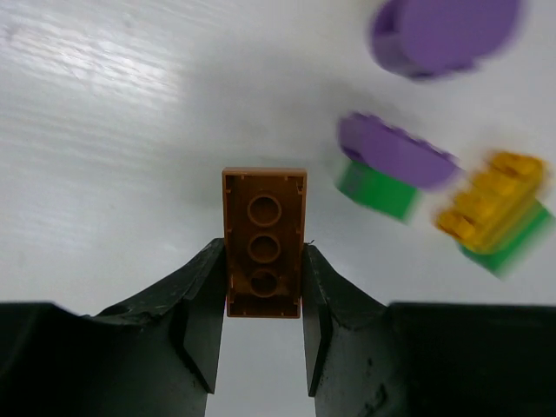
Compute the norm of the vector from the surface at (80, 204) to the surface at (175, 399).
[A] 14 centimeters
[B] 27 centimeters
A
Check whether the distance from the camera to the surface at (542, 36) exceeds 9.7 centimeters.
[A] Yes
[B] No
A
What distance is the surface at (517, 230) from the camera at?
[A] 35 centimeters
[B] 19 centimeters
B
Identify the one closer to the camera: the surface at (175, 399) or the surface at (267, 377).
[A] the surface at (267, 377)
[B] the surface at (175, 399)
B
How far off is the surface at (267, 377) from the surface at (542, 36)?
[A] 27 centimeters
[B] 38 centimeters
A
